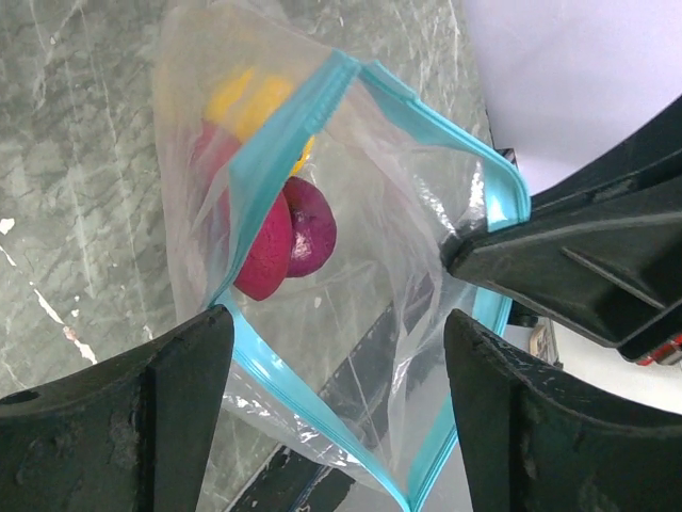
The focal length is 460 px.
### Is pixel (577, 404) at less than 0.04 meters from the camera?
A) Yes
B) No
B) No

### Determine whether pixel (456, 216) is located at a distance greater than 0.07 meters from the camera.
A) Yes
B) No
A) Yes

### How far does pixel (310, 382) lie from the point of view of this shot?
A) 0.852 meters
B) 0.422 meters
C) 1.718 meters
B) 0.422 meters

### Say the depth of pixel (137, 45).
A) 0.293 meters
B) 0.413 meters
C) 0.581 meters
A) 0.293 meters

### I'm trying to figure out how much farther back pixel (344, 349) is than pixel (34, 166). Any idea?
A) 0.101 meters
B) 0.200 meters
B) 0.200 meters

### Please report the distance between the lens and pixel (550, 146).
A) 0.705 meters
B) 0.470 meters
A) 0.705 meters

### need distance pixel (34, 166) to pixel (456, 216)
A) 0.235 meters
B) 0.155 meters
A) 0.235 meters

